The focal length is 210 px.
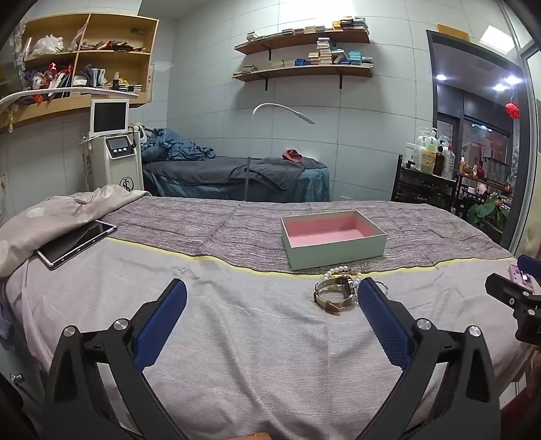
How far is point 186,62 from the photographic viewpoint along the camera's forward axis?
2.042m

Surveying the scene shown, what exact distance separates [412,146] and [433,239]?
841mm

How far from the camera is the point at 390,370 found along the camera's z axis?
6.46 inches

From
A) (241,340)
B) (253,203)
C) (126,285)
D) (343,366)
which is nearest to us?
(343,366)

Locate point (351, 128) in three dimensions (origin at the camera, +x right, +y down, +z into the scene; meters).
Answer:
(0.612, -0.694, 1.428)

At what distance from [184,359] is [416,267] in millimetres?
414

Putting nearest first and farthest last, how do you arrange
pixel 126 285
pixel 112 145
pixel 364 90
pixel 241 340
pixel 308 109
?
1. pixel 241 340
2. pixel 126 285
3. pixel 112 145
4. pixel 364 90
5. pixel 308 109

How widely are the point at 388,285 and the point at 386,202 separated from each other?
477mm

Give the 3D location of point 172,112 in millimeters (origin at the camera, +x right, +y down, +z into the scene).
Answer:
(-1339, -1459, 2409)

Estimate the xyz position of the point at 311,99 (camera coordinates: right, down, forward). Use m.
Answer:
(0.331, -0.979, 1.505)

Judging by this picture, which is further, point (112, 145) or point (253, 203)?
point (112, 145)

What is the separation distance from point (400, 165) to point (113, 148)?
1.766 m

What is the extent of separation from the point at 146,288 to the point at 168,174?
1.480m

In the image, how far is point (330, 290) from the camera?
1.047ft

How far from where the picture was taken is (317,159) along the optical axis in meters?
1.648

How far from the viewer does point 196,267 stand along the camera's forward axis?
36.6 cm

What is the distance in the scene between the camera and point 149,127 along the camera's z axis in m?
2.327

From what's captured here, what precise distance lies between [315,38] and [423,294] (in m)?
1.794

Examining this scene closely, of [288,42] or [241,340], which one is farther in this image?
[288,42]

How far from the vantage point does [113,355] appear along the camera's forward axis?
45 mm

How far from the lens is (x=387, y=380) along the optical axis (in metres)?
0.153

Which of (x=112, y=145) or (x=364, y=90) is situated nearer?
(x=112, y=145)

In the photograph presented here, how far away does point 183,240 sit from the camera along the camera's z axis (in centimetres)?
43.9
